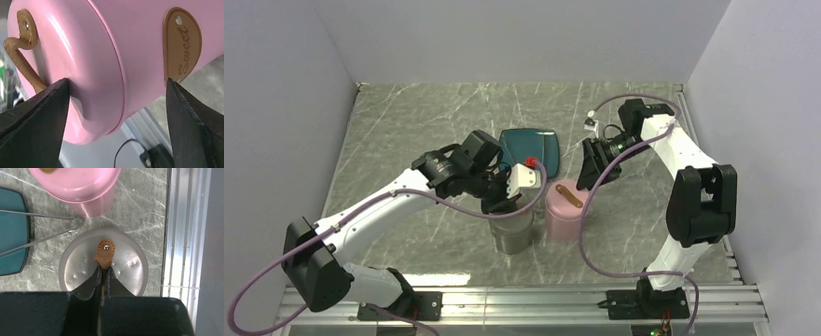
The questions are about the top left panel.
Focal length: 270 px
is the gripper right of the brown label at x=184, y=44 no
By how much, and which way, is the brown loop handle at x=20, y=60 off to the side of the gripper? 2.1 in to the left
